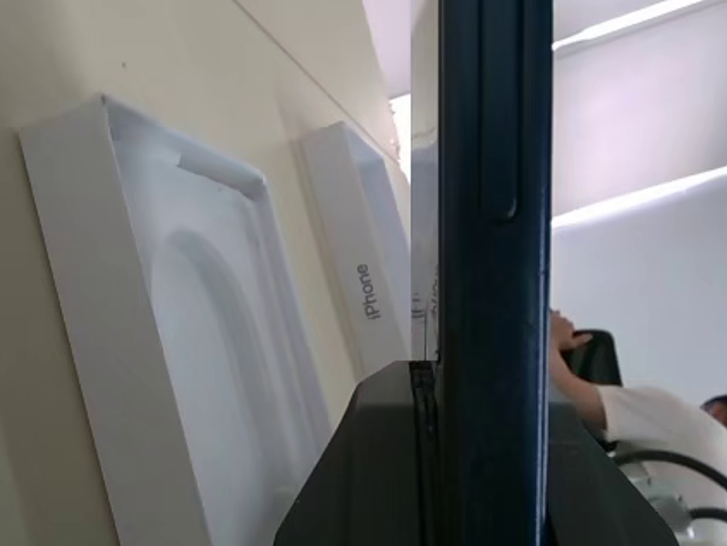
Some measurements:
- measured depth of the point at 222,325: 22.5 centimetres
- distance the point at 28,151 to the point at 514,200: 13.4 centimetres
- the point at 514,200 compared to the point at 244,299, nearer: the point at 514,200
- depth reading for the point at 222,194: 24.7 centimetres
- closer: the point at 483,539 or the point at 28,151: the point at 483,539
- range to the point at 250,294: 24.6 centimetres
